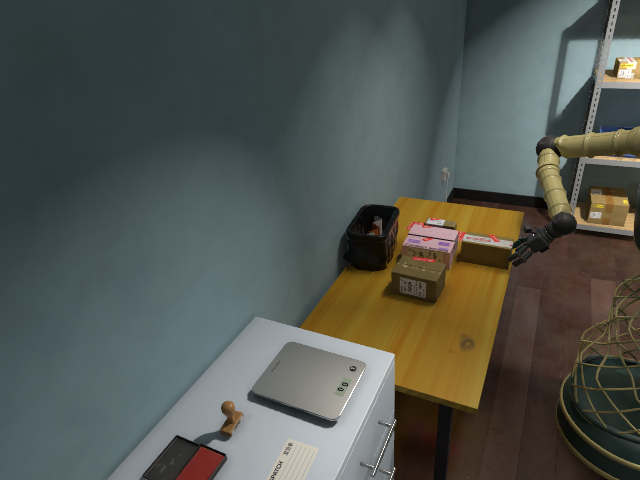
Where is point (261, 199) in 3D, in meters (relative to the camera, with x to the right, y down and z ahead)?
(-0.173, -0.120, 1.375)

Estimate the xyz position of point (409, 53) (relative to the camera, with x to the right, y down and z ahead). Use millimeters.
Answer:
(468, -975, 2434)

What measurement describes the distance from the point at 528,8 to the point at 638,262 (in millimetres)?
1946

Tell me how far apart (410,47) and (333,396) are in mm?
1956

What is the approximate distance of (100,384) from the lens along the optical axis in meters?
0.94

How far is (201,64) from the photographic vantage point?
1.06 meters

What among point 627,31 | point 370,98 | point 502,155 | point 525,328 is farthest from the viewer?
point 502,155

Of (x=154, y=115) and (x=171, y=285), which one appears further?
(x=171, y=285)

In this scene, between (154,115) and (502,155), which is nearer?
(154,115)

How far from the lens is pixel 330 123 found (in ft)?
5.62

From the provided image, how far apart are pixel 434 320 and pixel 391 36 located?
132.2 centimetres

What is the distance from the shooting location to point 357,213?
2.08 meters

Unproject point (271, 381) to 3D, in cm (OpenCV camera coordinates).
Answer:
(-12.3, 35.8, 117.9)

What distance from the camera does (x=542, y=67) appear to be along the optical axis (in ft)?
11.42

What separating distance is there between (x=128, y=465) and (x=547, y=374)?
2.09 metres

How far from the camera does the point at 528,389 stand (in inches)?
90.67

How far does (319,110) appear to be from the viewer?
1618 millimetres

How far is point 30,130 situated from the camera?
737 millimetres

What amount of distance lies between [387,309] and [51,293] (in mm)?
1184

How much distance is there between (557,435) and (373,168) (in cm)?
145.9

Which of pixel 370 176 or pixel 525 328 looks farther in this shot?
pixel 525 328

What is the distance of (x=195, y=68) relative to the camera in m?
1.04

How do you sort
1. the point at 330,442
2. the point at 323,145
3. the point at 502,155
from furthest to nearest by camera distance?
the point at 502,155, the point at 323,145, the point at 330,442
